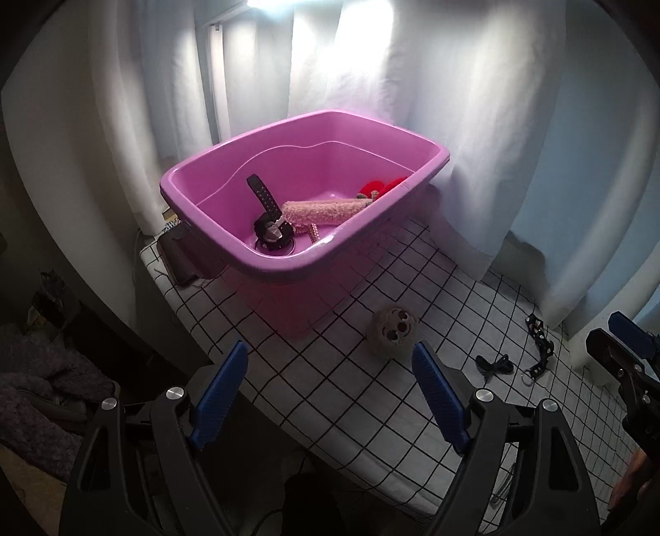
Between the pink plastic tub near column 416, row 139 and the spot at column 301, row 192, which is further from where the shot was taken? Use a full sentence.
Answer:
Of the spot at column 301, row 192 and the pink plastic tub near column 416, row 139, the camera is farther from the spot at column 301, row 192.
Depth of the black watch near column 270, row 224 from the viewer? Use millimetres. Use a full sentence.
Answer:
The depth at the black watch near column 270, row 224 is 401 mm.
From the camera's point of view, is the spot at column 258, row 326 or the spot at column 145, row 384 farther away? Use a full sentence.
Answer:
From the camera's viewpoint, the farther of the spot at column 145, row 384 and the spot at column 258, row 326 is the spot at column 145, row 384.
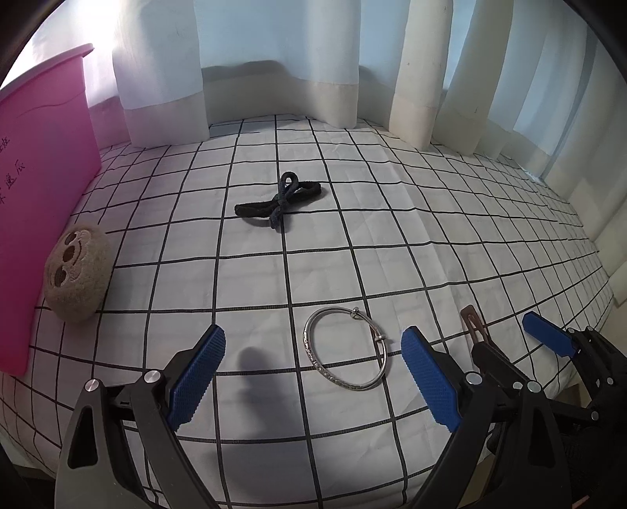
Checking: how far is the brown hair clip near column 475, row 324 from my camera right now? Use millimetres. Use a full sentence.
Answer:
The brown hair clip near column 475, row 324 has a depth from the camera of 143 mm.
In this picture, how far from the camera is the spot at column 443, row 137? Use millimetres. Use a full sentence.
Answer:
The distance between the camera and the spot at column 443, row 137 comes out to 305 mm.
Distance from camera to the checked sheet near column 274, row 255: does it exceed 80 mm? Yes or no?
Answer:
Yes
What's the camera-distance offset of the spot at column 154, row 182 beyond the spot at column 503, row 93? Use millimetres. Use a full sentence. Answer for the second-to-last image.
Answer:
Along the optical axis, the spot at column 154, row 182 lies beyond the spot at column 503, row 93 by 239 mm.
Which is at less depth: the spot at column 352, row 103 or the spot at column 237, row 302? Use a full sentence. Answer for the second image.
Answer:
Between the spot at column 352, row 103 and the spot at column 237, row 302, the one more in the foreground is the spot at column 237, row 302.
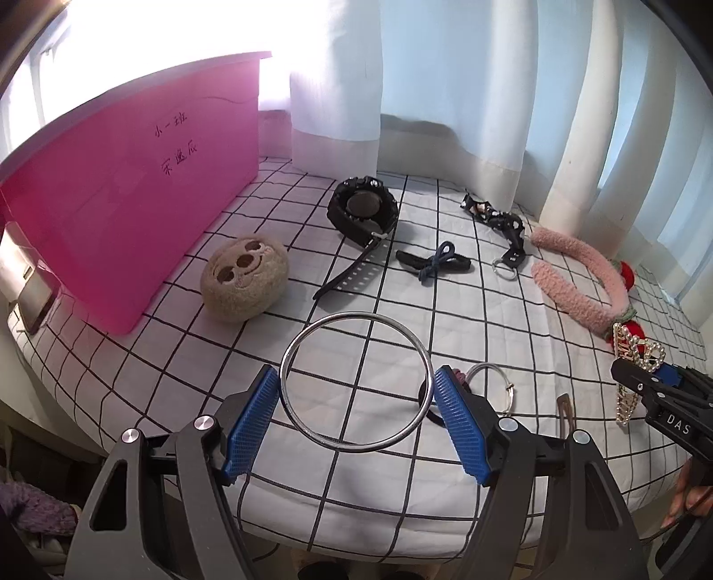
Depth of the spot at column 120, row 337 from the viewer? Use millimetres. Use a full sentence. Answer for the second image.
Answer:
From the lens, the spot at column 120, row 337 is about 115 mm away.
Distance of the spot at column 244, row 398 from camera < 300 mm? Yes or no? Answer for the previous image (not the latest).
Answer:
Yes
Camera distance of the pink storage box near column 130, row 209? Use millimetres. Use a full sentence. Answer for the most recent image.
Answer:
The distance between the camera and the pink storage box near column 130, row 209 comes out to 146 mm.
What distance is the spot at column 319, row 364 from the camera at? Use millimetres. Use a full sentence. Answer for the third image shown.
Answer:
Measured from the camera, the spot at column 319, row 364 is 185 mm away.
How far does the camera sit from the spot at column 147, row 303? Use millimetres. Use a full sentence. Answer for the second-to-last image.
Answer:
Relative to the camera, the spot at column 147, row 303 sits at a depth of 132 mm.
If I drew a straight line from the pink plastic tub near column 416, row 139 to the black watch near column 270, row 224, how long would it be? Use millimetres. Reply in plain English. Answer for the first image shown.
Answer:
Straight-line distance, the pink plastic tub near column 416, row 139 to the black watch near column 270, row 224: 281 mm.
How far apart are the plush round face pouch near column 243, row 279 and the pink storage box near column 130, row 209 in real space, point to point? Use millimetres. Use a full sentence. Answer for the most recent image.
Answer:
The segment joining the plush round face pouch near column 243, row 279 and the pink storage box near column 130, row 209 has a length of 112 mm.
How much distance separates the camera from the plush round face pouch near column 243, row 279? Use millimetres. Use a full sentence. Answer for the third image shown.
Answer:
The plush round face pouch near column 243, row 279 lies at roughly 180 mm from the camera.
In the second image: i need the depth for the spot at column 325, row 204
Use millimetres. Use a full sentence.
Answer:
In camera coordinates, the spot at column 325, row 204 has a depth of 197 mm.
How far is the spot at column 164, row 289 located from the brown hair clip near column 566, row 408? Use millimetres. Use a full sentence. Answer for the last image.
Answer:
The spot at column 164, row 289 and the brown hair clip near column 566, row 408 sit about 371 mm from each other.
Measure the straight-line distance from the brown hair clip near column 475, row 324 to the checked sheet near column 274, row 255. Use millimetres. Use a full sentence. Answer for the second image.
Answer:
The checked sheet near column 274, row 255 lies at a distance from the brown hair clip near column 475, row 324 of about 155 mm.
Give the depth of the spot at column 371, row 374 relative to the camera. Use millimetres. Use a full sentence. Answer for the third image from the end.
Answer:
The camera sees the spot at column 371, row 374 at a depth of 307 mm.
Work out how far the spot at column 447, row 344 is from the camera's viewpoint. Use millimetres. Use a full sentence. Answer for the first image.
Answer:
Seen from the camera, the spot at column 447, row 344 lies at a depth of 334 mm.
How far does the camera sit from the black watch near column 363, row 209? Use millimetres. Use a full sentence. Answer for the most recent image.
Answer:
Relative to the camera, the black watch near column 363, row 209 sits at a depth of 273 mm.
